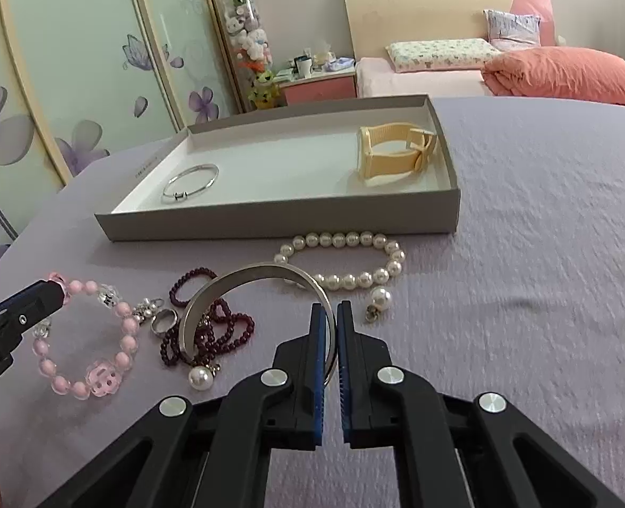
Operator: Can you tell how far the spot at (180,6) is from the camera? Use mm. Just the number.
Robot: 1359
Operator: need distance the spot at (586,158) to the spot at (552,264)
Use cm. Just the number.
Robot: 17.7
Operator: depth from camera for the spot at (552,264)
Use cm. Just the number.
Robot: 16.7
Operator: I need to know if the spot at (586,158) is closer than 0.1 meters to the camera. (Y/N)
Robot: N
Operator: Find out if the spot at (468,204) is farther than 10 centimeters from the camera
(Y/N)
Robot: Y
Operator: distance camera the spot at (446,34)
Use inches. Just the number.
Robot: 64.9
